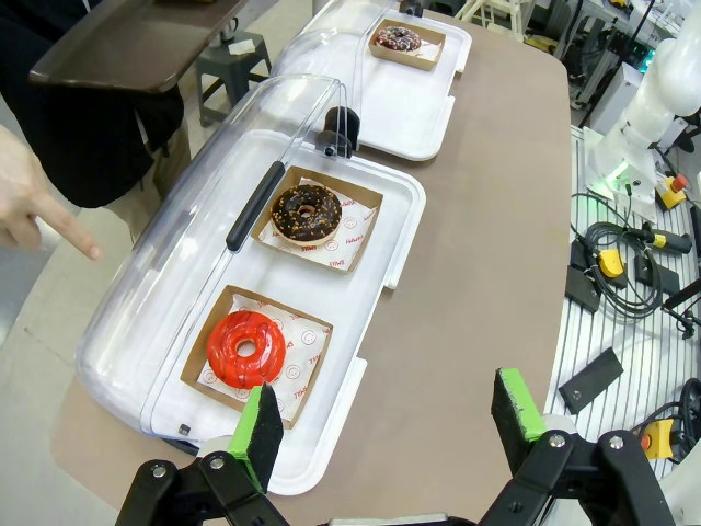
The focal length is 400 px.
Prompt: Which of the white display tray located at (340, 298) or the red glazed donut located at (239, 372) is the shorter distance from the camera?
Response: The red glazed donut.

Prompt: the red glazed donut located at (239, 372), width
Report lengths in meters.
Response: About 0.090 meters.

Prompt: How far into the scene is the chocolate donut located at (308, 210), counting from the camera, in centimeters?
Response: About 52.4 centimeters.

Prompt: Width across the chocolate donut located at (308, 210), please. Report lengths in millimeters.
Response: About 92 millimeters.

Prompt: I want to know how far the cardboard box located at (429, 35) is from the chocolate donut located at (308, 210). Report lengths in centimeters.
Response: About 54.4 centimeters.

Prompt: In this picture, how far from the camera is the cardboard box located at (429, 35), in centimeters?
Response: About 75.0 centimeters.

